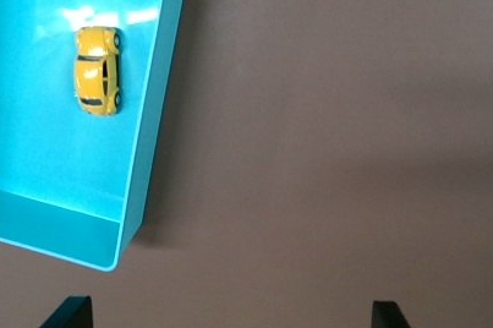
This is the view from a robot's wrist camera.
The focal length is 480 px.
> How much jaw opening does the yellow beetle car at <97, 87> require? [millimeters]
48 millimetres
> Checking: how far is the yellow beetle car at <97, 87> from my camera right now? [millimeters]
544 millimetres
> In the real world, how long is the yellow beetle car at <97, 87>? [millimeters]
100 millimetres
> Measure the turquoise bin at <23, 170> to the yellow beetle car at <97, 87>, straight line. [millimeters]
172 millimetres
